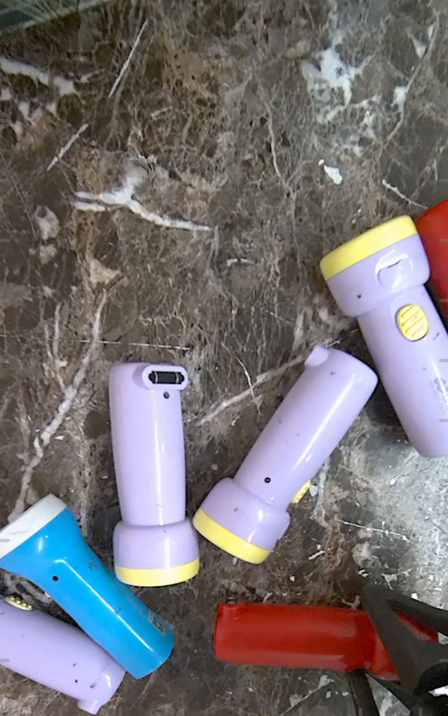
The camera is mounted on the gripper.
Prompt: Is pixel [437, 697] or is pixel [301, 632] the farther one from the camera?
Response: pixel [301, 632]

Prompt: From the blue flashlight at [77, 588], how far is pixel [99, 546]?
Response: approximately 4.0 cm

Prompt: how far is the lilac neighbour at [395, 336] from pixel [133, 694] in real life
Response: approximately 26.7 cm

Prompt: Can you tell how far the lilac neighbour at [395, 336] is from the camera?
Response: approximately 26.5 cm

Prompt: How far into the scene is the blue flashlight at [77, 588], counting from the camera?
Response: approximately 25.5 cm

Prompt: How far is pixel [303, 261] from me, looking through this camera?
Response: approximately 30.5 cm

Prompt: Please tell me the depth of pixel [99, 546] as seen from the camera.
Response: approximately 29.3 cm

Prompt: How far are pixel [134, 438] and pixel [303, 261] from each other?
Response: approximately 13.3 cm

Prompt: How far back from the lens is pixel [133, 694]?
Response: approximately 28.6 cm

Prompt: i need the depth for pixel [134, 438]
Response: approximately 26.3 cm

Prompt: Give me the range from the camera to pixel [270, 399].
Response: approximately 30.0 cm

